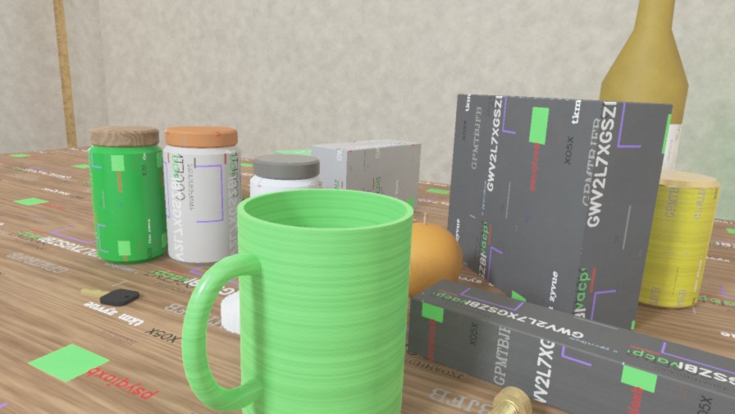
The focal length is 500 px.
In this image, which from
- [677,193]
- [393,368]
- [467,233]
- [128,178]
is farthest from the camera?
[467,233]

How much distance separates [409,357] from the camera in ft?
1.091

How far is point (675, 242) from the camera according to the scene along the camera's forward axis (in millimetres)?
406

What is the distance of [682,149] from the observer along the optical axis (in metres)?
2.487

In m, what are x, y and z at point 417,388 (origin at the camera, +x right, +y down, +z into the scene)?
(0.030, 0.108, 0.298)

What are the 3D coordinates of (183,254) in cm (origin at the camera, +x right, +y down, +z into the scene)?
(-17.4, 4.5, 47.3)

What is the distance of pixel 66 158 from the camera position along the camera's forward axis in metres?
1.068

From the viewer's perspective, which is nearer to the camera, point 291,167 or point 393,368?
point 393,368

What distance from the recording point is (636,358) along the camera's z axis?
264 millimetres

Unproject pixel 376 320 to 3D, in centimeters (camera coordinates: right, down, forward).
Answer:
(0.4, 5.4, 23.6)

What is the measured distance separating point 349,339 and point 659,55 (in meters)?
0.412

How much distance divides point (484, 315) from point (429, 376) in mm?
51

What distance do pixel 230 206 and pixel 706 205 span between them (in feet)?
1.341

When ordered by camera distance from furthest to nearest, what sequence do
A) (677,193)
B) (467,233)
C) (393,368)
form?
(467,233) > (677,193) > (393,368)

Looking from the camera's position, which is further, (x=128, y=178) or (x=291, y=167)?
(x=128, y=178)

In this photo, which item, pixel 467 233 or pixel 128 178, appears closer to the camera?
pixel 128 178

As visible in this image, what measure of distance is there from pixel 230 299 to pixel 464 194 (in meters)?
0.253

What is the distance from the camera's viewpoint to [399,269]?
0.242m

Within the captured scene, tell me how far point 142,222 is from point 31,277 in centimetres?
10.1

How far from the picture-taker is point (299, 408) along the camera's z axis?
238mm

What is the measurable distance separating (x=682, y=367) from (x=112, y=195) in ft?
1.474

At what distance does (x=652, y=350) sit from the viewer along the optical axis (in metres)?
0.273

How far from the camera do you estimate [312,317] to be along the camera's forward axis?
226 mm
